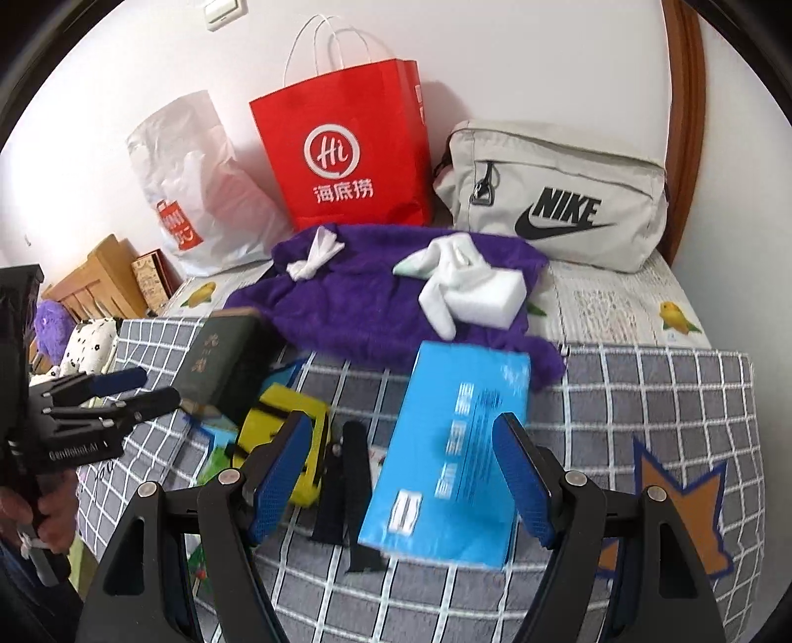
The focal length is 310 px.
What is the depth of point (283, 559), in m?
0.182
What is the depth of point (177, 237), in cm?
40.0
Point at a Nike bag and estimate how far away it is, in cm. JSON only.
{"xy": [554, 198], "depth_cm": 32.3}
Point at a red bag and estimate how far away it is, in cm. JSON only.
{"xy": [346, 148], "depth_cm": 35.6}
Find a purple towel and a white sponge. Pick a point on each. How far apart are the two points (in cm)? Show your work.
Purple towel: at (367, 301), depth ≈ 36.0 cm
White sponge: at (495, 297), depth ≈ 26.3 cm
Offset across the image ≈ 12.6 cm
Depth offset = 36.0 − 26.3 = 9.7 cm
Total distance = √(offset across the image² + depth offset²) = √(12.6² + 9.7²) = 15.9 cm
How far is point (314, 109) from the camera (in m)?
0.314
